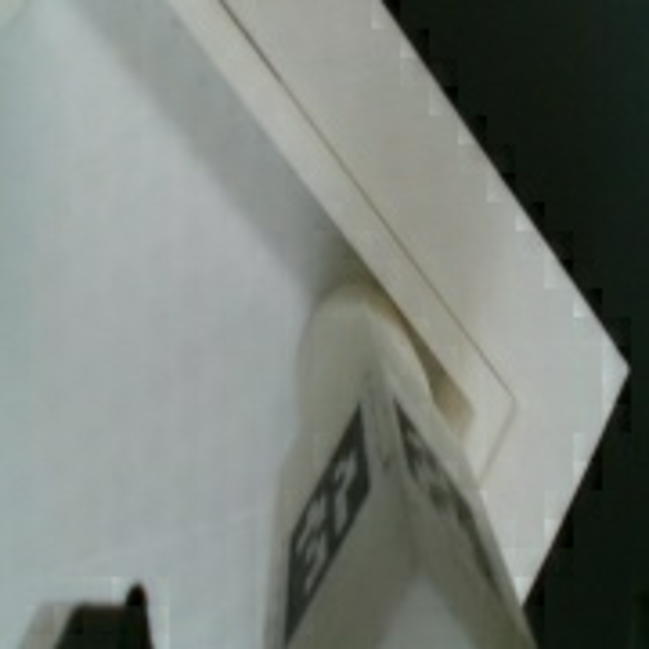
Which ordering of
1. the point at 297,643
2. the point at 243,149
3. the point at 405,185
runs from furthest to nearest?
the point at 243,149, the point at 405,185, the point at 297,643

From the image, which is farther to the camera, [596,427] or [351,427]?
[596,427]

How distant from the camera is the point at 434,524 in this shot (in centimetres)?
7.9

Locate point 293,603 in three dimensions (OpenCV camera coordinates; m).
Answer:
(-0.005, 0.025, 0.092)

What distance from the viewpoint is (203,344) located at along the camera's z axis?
158 mm

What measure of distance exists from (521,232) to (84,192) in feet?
0.362

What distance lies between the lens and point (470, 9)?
0.500ft

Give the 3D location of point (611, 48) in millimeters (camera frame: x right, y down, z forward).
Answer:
(80, -43, 156)

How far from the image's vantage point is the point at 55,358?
6.16 inches

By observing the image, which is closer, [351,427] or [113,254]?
[351,427]

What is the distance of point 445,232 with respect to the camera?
132mm

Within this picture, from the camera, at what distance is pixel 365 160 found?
12.9 centimetres

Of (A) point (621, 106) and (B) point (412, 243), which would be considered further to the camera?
(A) point (621, 106)

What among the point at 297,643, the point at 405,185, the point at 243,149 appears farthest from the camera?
the point at 243,149

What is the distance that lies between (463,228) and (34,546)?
12.7 cm

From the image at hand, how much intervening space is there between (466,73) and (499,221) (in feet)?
0.109

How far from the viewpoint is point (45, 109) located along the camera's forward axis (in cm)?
14.8

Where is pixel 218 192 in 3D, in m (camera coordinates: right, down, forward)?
(-0.028, -0.020, 0.153)

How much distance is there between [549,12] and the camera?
6.06 inches

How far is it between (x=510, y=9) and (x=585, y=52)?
0.075ft

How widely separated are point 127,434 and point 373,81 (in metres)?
0.088

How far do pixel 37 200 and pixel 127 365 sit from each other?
0.107ft

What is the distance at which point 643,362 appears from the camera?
16.8 centimetres
